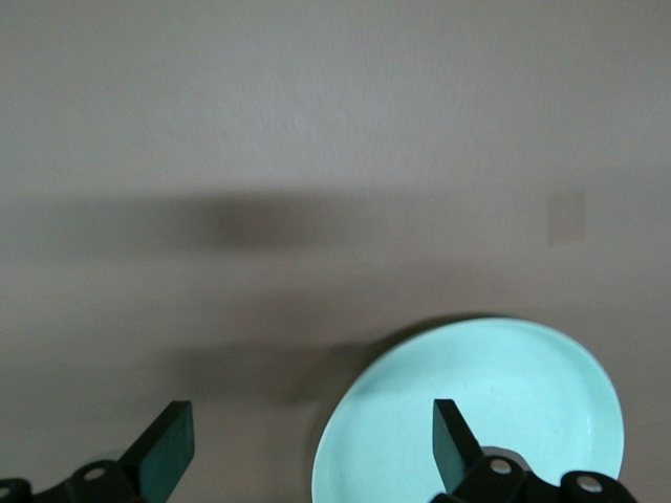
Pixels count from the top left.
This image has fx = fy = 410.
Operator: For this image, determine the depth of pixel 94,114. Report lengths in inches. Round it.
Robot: ~7 inches
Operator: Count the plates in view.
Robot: There is one plate.
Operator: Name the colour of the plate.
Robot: Pale turquoise
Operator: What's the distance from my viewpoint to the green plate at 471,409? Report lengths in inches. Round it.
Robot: ~10 inches
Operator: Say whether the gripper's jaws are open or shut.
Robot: Open
